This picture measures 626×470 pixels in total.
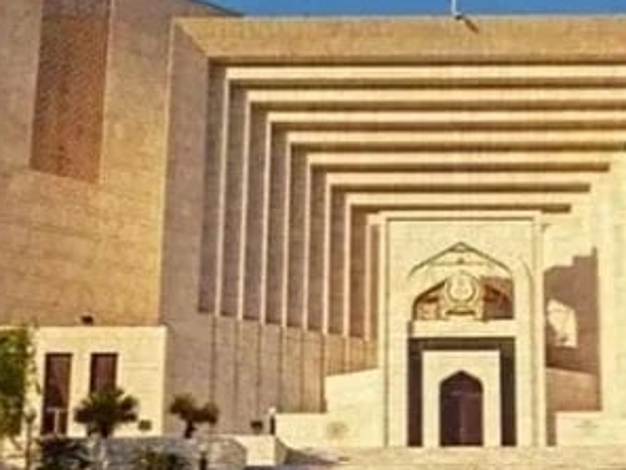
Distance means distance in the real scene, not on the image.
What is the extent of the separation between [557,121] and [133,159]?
15556 mm

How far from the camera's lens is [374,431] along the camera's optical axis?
3950 cm

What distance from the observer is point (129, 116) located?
4697 cm

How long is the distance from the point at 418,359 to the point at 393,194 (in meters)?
8.50

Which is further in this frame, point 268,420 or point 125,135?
point 125,135

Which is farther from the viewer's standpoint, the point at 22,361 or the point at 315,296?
the point at 315,296

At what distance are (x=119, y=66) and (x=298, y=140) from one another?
733cm

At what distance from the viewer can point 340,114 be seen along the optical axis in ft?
144

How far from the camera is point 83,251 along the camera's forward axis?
4532cm

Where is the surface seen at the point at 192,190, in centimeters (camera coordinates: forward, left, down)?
(4190, 391, -146)

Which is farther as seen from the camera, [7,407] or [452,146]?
[452,146]

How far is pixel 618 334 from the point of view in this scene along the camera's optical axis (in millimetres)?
44045

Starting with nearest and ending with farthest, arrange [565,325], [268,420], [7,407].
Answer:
[7,407] → [268,420] → [565,325]

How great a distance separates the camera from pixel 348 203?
153ft

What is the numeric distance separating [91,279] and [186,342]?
6.99 meters

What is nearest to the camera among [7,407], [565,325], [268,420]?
[7,407]

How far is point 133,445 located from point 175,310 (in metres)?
12.4

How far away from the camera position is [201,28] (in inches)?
1694

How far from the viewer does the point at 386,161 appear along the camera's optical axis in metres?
45.2

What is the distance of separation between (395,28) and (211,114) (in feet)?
22.7

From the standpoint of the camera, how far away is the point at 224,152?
141ft

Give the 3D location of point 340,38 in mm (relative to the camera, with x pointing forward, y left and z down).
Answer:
(42371, -935, -6632)

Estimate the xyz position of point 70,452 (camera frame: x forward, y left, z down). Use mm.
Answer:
(26708, 4963, 4492)
